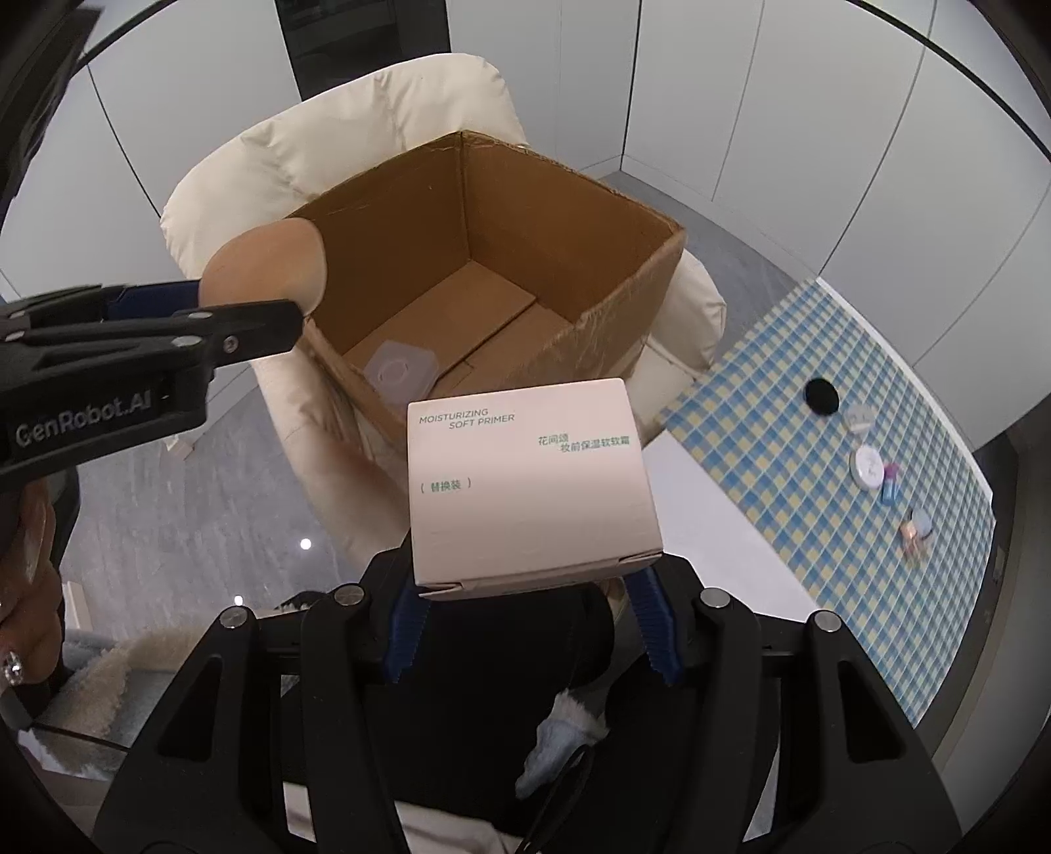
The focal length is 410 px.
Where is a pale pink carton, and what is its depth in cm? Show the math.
Pixel: (529, 487)
Endpoints: (409, 504), (648, 474)
Size in the image = √((648 - 409)² + (504 - 474)²) = 241 px
True size ≈ 5.1 cm
Depth = focal length · true size / size in the image = 410 · 5.1 / 241 = 8.7 cm
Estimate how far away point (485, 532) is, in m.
0.078
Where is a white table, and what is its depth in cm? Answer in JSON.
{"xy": [716, 519], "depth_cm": 35.9}
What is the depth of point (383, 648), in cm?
6.4
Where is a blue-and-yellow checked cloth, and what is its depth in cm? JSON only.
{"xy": [874, 408], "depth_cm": 41.2}
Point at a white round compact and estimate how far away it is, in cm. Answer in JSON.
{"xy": [868, 465], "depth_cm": 36.0}
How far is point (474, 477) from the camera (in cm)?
8.3
